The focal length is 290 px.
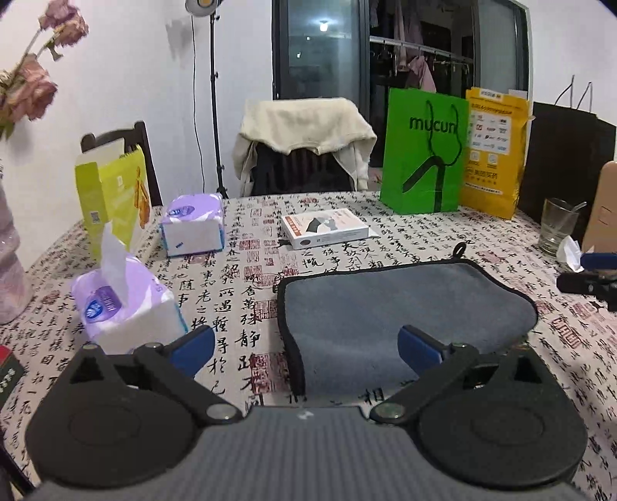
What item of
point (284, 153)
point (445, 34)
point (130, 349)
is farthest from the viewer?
point (445, 34)

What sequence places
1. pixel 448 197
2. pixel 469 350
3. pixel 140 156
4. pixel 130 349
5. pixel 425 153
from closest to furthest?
pixel 469 350 < pixel 130 349 < pixel 140 156 < pixel 425 153 < pixel 448 197

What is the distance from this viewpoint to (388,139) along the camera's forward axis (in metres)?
0.585

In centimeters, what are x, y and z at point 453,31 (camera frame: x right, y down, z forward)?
(190.2, -293.8, 251.3)

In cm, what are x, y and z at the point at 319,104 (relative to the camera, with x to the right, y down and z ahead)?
(5.6, -73.3, 125.1)

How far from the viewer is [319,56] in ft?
5.577

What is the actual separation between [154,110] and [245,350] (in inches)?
51.30

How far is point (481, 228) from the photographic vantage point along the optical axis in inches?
21.14

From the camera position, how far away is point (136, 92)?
2.927 feet

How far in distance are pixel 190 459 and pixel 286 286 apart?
30.5cm

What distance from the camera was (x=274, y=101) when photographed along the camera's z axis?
1.234 meters

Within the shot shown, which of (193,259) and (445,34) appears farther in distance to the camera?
(445,34)

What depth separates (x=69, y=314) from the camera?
30.0 cm

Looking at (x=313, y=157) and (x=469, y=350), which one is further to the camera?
(x=313, y=157)

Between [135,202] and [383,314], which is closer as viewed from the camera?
[383,314]

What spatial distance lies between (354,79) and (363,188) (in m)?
1.006

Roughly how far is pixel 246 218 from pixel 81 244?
1.274 feet

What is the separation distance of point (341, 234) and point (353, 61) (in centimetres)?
188.7

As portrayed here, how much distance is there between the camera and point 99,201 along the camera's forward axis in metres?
0.345

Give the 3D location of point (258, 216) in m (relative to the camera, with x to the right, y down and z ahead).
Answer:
(-0.100, -0.084, 0.585)

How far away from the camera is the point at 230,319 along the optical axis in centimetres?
31.7

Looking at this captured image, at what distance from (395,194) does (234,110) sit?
4.586 feet

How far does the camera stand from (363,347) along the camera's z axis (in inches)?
9.80
